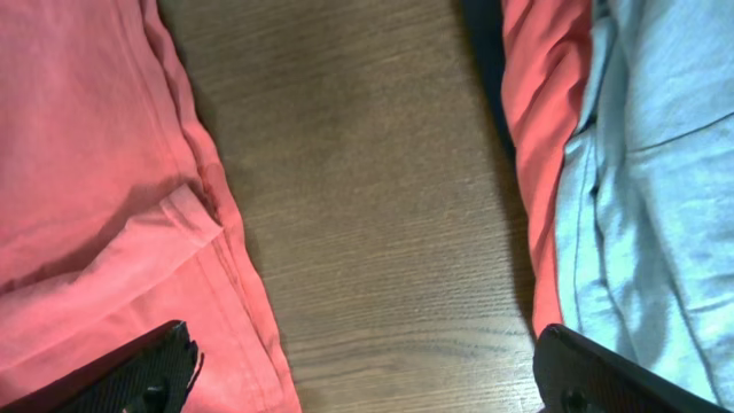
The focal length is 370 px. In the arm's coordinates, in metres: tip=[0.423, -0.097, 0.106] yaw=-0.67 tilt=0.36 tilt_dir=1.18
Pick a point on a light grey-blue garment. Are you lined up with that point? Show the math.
Light grey-blue garment: at (646, 205)
Where the gripper would land: (386, 250)
Error right in the picture ≈ 0.104 m
Error up in the picture ≈ 0.031 m
Picture right, in the arm's axes = (cos(yaw), sin(yaw)) = (cos(-0.67), sin(-0.67)) = (0.784, -0.621)
Picture up, in the arm's axes = (-sin(yaw), cos(yaw)) = (0.621, 0.784)
Move = error right × picture right + error up × picture up = 0.104 × (0.784, -0.621) + 0.031 × (0.621, 0.784) = (0.101, -0.040) m
Goal = tip + move = (0.423, -0.097) + (0.101, -0.040) = (0.524, -0.137) m
Distance to move = √(0.101² + (-0.040)²) = 0.109 m
Lined up (within 0.02 m)? 0.109 ≥ 0.02, so no
